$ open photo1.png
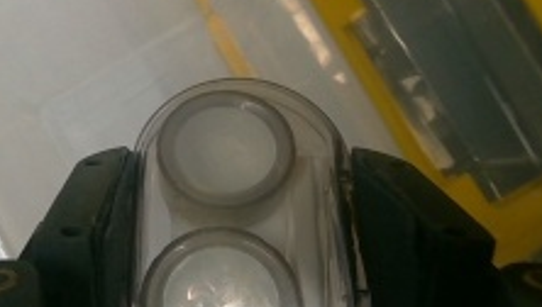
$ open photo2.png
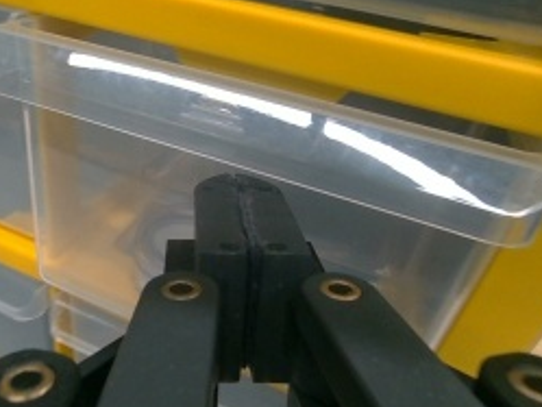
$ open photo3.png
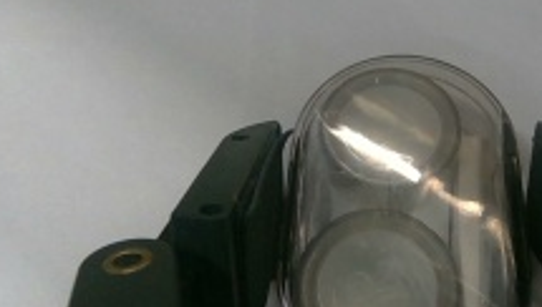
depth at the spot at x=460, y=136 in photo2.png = 4 inches
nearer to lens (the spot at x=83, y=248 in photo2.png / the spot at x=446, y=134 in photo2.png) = the spot at x=446, y=134 in photo2.png
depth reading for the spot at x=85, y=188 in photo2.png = 6 inches
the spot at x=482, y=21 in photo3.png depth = 5 inches
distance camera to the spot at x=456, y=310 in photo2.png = 5 inches
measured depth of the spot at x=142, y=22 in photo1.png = 11 inches
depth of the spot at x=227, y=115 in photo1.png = 3 inches
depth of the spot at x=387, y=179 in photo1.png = 4 inches
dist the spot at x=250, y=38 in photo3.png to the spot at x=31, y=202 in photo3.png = 2 inches
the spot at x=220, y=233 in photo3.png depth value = 3 inches
